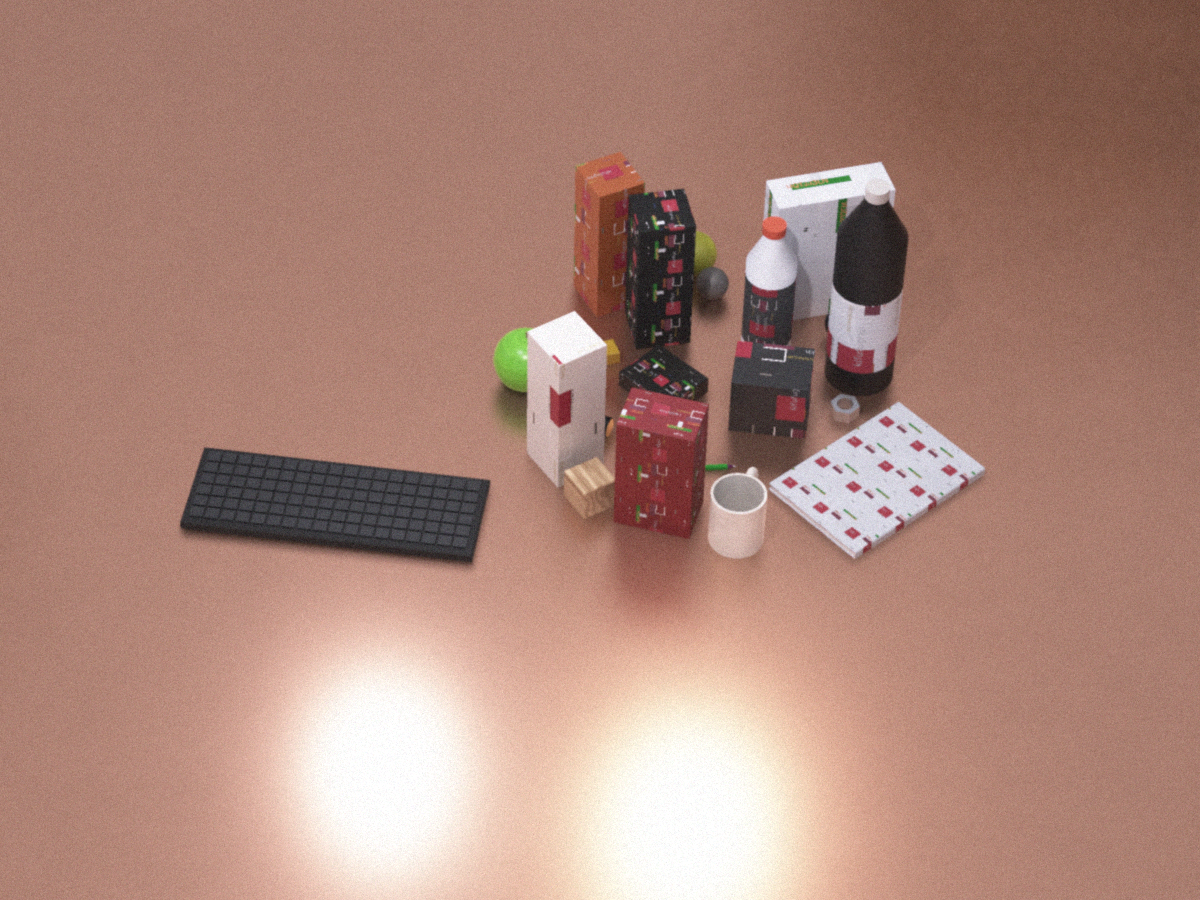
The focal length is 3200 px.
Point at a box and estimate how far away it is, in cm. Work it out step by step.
Location: (660, 268)
Opposite edges: (626, 267), (693, 269)
Size in pixels = sqrt((693 - 626)^2 + (269 - 267)^2) = 67 px
Actual size: about 8.7 cm
Distance from the camera = focal length * actual size / size in pixels = 3200 * 8.7 / 67 = 415.5 cm
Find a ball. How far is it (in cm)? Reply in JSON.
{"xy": [712, 283], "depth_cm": 414.2}
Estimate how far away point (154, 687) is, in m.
3.692
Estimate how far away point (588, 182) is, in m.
4.018
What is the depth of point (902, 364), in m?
4.093
